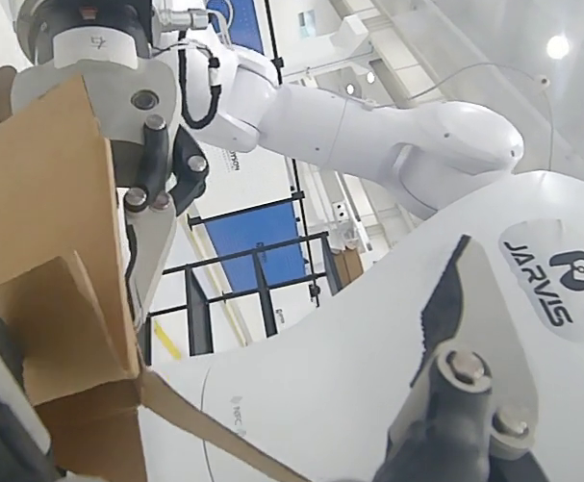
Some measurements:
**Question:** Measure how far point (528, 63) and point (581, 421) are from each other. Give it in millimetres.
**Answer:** 5364 mm.

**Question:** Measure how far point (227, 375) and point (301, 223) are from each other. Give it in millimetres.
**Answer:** 3800 mm.

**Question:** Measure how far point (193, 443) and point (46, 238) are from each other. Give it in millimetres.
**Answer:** 368 mm.

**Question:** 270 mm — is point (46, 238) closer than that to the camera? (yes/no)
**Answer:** Yes.

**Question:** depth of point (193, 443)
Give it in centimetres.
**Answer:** 44.2 cm.

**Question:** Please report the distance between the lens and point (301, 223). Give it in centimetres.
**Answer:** 426.4 cm.

